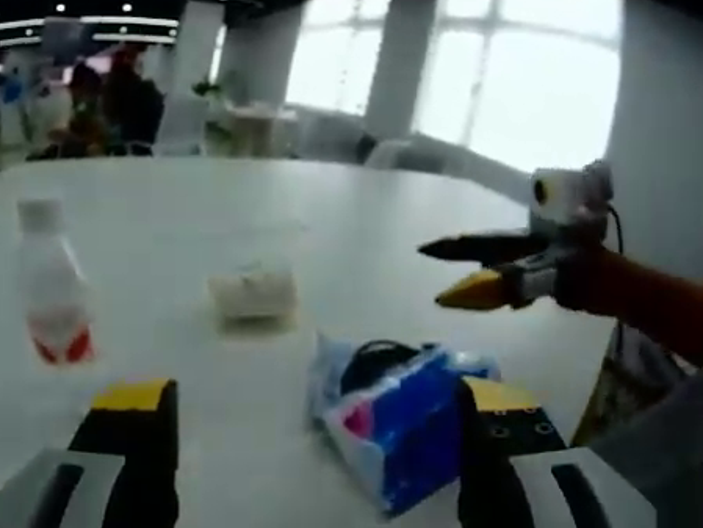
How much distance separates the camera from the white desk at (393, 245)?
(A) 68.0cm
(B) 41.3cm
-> A
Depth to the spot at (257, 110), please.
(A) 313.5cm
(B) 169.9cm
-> A
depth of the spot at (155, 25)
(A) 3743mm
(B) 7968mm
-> A
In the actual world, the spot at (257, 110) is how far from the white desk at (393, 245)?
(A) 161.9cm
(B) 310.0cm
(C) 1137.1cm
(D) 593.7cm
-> B
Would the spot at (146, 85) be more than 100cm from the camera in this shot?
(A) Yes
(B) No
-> A
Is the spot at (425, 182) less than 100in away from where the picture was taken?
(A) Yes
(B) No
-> A
